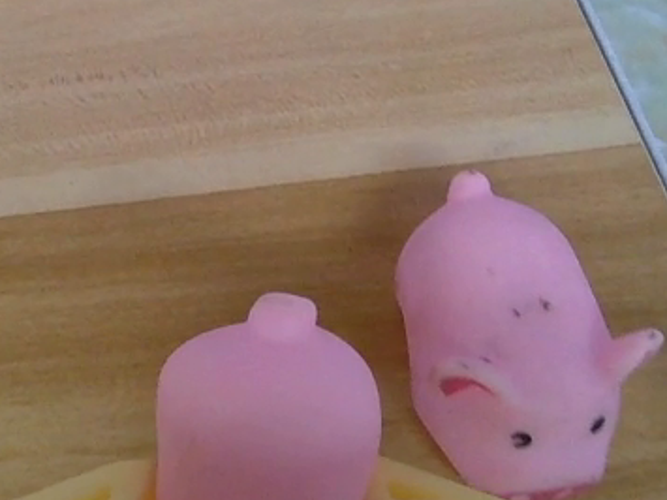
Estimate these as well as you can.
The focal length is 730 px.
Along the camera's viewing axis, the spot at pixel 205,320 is 5.3 in out.
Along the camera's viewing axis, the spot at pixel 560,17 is 6.8 in out.
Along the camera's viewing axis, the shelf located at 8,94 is 6.1 in out.
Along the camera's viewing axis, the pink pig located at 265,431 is 2.9 in out.
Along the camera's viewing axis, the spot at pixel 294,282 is 5.5 in out.
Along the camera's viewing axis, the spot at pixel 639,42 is 15.2 in out.
